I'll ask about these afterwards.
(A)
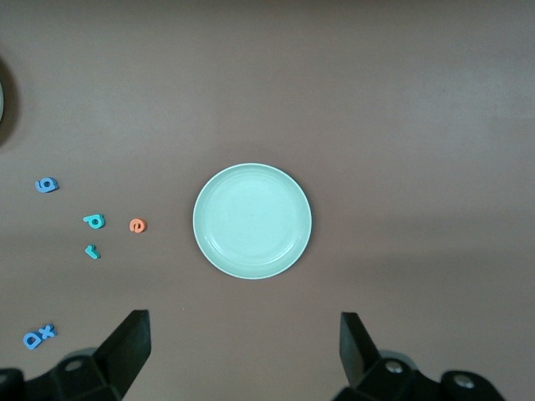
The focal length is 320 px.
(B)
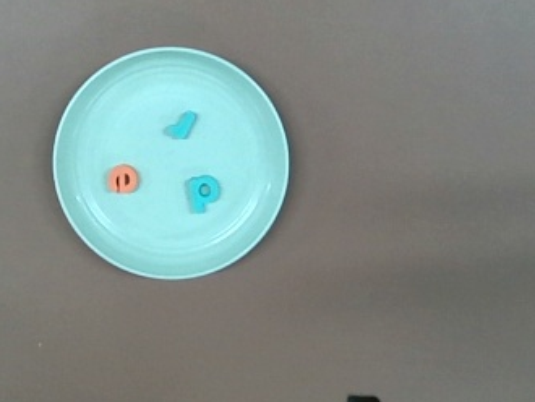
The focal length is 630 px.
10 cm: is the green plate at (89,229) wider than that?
Yes.

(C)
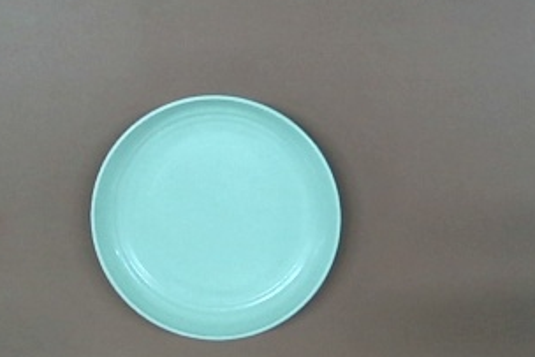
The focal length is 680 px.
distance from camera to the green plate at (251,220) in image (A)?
Roughly 56.2 cm from the viewpoint.

